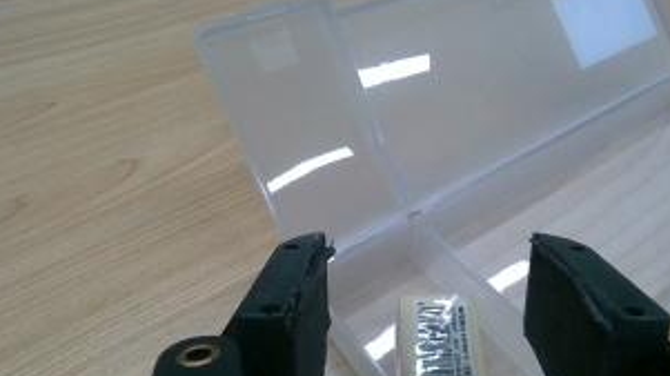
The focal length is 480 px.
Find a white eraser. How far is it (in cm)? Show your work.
Pixel: (444, 352)
Endpoints: (400, 356), (482, 352)
Size in the image = sqrt((482 - 400)^2 + (356 - 352)^2) = 82 px
Actual size ≈ 2.3 cm
Depth = focal length * actual size / size in the image = 480 * 2.3 / 82 = 13.5 cm
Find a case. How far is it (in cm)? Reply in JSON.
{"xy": [622, 188], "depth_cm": 20.0}
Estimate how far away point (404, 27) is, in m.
0.159
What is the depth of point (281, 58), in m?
0.138
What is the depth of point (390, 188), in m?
0.156
